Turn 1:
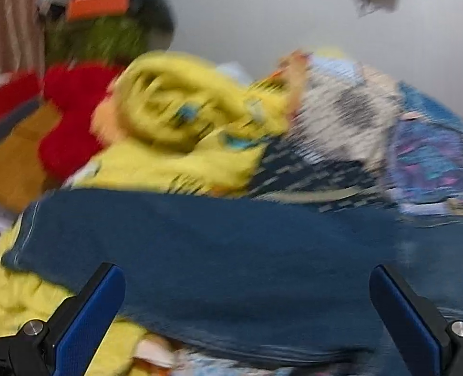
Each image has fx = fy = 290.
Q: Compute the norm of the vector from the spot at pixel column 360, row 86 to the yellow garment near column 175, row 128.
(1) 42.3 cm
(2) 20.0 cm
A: 1
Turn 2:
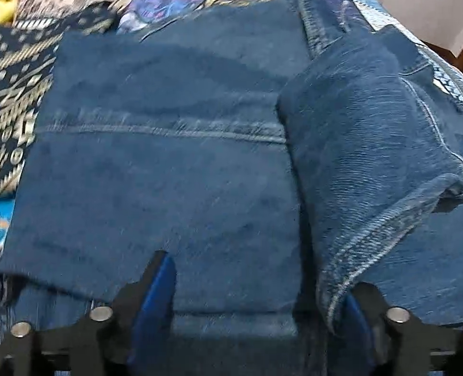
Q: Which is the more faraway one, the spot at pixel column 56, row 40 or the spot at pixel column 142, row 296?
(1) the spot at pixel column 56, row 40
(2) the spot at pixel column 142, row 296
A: 1
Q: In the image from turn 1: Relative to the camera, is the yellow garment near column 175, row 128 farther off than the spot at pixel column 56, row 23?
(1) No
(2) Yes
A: 1
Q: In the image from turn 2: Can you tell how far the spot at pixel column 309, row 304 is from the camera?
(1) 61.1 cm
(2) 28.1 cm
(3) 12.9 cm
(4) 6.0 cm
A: 3
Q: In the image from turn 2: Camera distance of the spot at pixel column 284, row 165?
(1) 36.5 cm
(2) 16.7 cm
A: 2
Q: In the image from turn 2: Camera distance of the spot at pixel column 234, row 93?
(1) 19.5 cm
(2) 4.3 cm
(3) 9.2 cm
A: 1
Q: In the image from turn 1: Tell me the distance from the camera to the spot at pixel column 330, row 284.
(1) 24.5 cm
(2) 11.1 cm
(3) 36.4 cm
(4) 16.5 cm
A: 1
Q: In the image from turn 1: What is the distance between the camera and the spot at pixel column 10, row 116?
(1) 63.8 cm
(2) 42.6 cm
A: 1
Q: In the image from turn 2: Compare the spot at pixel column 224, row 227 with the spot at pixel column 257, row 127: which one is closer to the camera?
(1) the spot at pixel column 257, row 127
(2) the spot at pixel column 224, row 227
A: 2
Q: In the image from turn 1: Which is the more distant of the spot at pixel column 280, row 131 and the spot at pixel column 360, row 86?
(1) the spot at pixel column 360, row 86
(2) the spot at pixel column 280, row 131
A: 1
